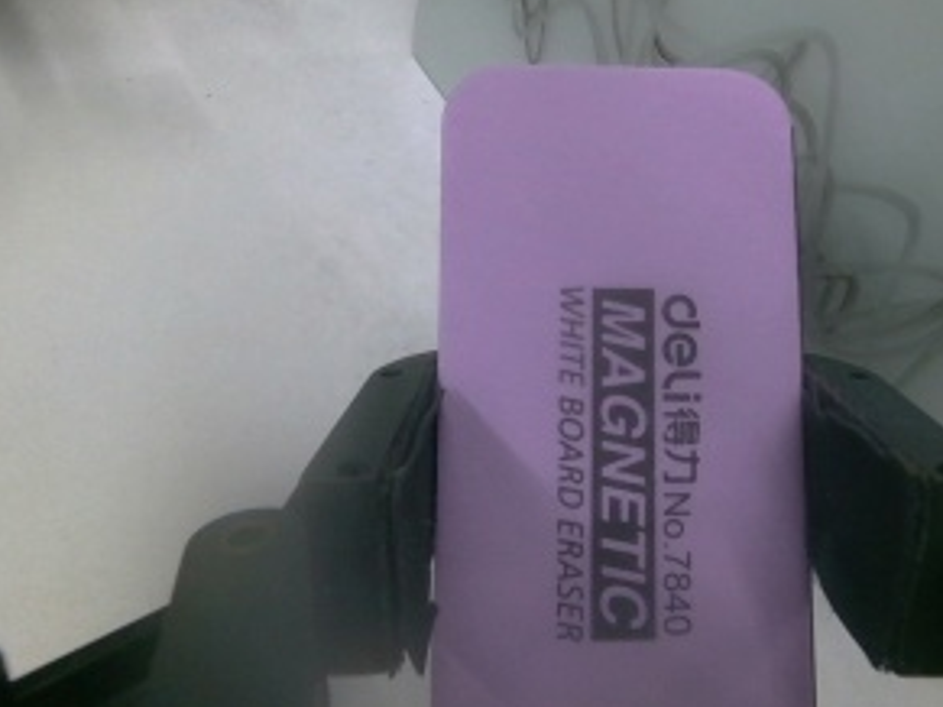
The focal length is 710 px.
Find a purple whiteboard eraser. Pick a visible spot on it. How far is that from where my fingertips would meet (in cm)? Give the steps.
Where the fingertips would meet: at (608, 403), depth: about 11.2 cm
Purple whiteboard eraser: at (623, 588), depth: about 7.8 cm
Ahead = object depth - fingertip depth = 7.8 - 11.2 = -3.4 cm
Right of the fingertips: about -0.1 cm
Down from the fingertips: about 1.8 cm
Straight-line distance = sqrt(ahead^2 + right^2 + down^2) = sqrt((-3.4)^2 + (-0.1)^2 + 1.8^2) = 3.8 cm
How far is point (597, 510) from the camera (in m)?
0.079
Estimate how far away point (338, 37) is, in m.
0.258
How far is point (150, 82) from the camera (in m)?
0.249
